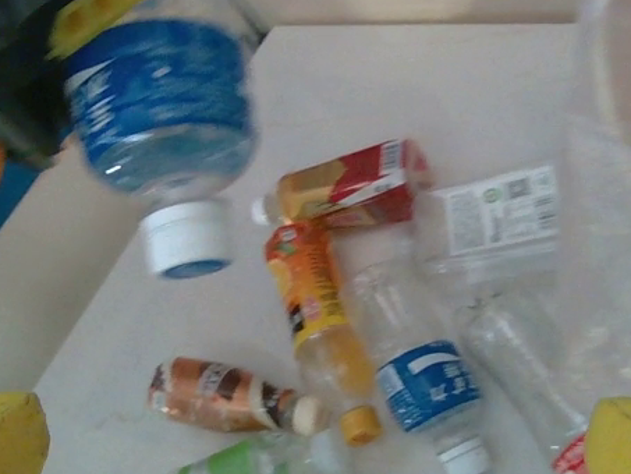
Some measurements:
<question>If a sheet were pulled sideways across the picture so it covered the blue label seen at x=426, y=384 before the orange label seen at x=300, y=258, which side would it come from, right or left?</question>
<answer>right</answer>
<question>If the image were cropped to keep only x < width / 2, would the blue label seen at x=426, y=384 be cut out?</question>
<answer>yes</answer>
